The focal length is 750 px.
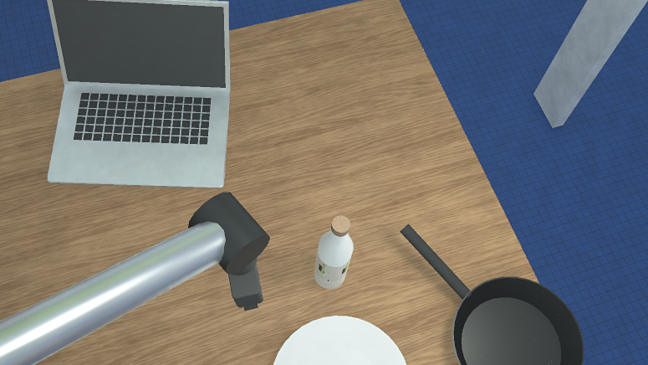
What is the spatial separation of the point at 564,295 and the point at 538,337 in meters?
1.120

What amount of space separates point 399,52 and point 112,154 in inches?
25.82

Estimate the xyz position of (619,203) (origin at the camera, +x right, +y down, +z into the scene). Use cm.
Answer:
(103.1, 7.2, 260.0)

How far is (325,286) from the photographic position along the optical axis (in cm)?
138.9

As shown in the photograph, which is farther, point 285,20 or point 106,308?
point 285,20

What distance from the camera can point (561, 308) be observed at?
137.5cm

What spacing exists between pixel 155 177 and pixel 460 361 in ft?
2.197

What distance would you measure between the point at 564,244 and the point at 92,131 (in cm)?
165.8

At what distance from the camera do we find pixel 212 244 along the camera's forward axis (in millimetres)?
920

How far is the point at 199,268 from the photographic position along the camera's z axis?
0.911 meters

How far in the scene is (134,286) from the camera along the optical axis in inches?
33.21

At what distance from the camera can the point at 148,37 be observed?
1471 millimetres

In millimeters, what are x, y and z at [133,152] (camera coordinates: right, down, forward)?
(-377, -59, 1484)

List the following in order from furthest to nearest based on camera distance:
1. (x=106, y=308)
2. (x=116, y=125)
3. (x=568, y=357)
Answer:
(x=116, y=125) > (x=568, y=357) > (x=106, y=308)

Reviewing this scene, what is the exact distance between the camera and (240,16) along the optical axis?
2.849m

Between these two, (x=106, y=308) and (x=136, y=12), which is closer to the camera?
(x=106, y=308)

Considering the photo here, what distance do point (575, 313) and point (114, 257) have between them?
1.593 metres

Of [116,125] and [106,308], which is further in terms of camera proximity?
[116,125]

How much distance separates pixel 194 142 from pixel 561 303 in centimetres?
77.1

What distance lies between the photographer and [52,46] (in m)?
2.721

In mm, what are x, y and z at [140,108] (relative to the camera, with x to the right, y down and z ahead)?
(-376, -151, 1530)

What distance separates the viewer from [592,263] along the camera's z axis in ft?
8.161

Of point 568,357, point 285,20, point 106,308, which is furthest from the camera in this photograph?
point 285,20
